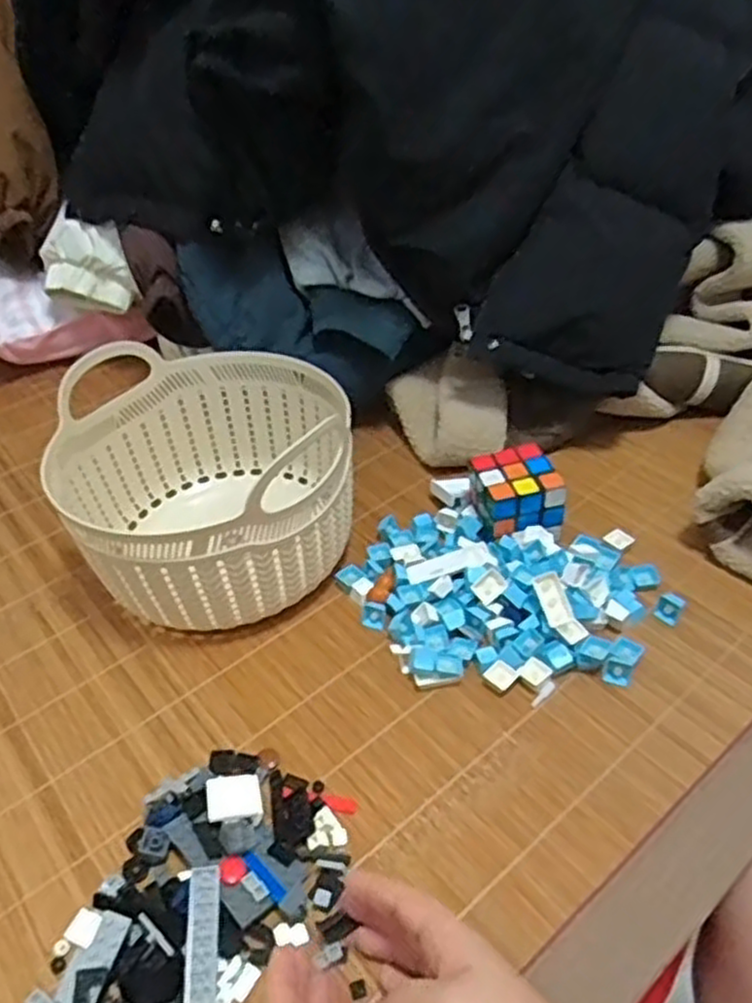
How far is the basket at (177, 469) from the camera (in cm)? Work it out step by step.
Endpoints: (40, 480), (354, 480)
Real size: about 24.6 cm
Size in the image = 354 - 40 = 314 px
Focal length: about 760 px
Depth = focal length * real size / size in the image = 760 * 24.6 / 314 = 59.5 cm
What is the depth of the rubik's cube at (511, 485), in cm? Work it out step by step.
Endpoints: (472, 490), (565, 491)
Real size: about 7.5 cm
Size in the image = sqrt((565 - 472)^2 + (491 - 490)^2) = 93 px
Depth = focal length * real size / size in the image = 760 * 7.5 / 93 = 61.3 cm
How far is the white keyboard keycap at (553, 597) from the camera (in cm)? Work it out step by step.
Endpoints: (544, 574), (563, 624)
Real size: about 3.8 cm
Size in the image = sqrt((563 - 544)^2 + (624 - 574)^2) = 53 px
Depth = focal length * real size / size in the image = 760 * 3.8 / 53 = 54.5 cm
